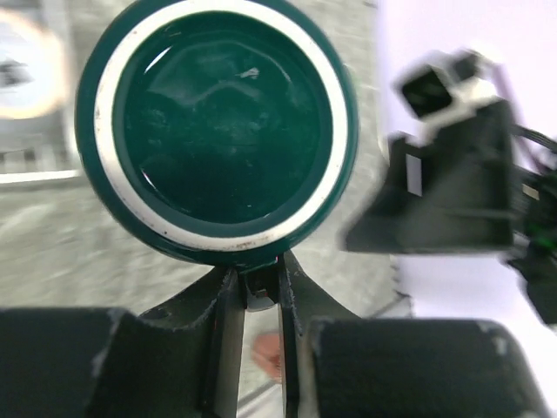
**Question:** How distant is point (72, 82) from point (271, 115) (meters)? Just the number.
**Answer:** 0.335

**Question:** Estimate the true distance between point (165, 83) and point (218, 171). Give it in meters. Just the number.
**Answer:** 0.032

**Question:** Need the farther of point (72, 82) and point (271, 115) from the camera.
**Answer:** point (72, 82)

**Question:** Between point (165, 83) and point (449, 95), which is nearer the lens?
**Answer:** point (165, 83)

